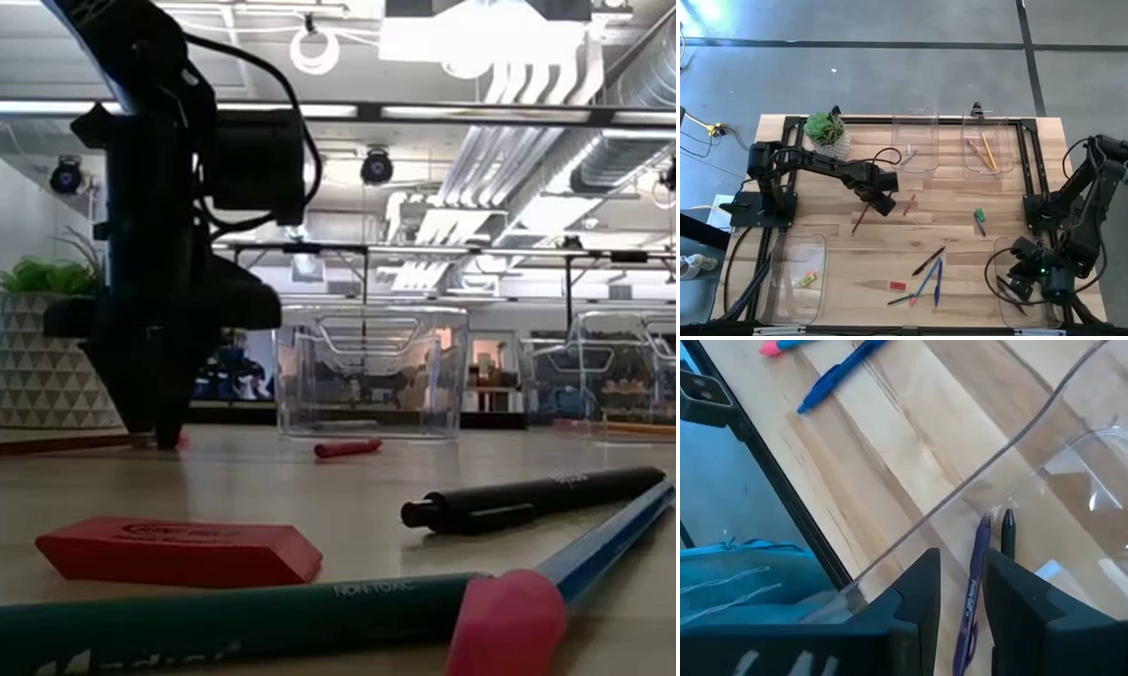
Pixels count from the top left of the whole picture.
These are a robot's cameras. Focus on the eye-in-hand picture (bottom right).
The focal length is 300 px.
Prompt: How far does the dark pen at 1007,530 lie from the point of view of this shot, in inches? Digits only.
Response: 8.3

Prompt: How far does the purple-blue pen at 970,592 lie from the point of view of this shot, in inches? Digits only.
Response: 9.0

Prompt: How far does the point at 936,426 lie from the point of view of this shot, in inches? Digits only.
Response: 9.5

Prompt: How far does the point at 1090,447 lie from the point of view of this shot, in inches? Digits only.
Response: 7.5

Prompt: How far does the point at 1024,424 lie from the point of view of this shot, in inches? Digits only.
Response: 8.2

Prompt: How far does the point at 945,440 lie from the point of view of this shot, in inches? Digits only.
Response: 9.3

